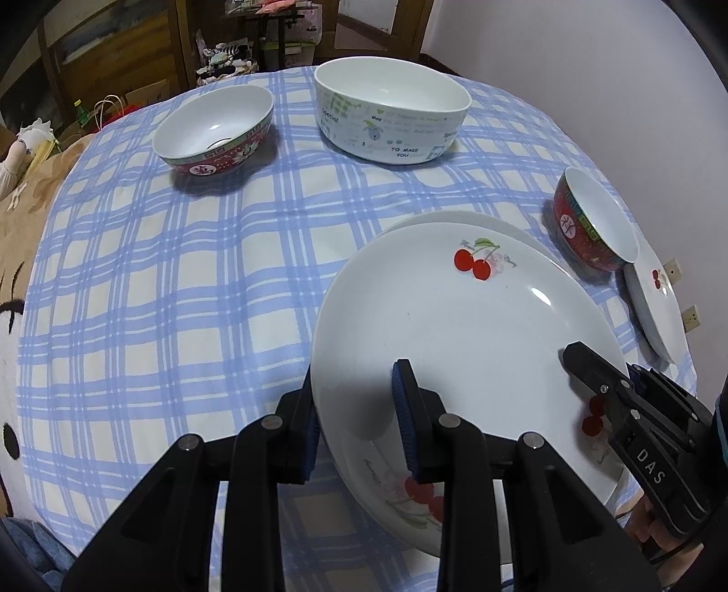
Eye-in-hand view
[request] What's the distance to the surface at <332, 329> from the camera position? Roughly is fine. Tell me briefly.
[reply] About 5 inches from the camera.
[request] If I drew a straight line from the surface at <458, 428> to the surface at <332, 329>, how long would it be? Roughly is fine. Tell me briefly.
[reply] The distance is about 3 inches.
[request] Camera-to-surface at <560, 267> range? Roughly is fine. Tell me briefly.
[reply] I'd say 6 inches.
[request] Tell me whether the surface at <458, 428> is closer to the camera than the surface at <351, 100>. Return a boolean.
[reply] true
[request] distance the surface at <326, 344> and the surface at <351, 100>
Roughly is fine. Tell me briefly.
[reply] About 7 inches apart.
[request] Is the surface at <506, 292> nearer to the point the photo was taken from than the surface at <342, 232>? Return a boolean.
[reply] true
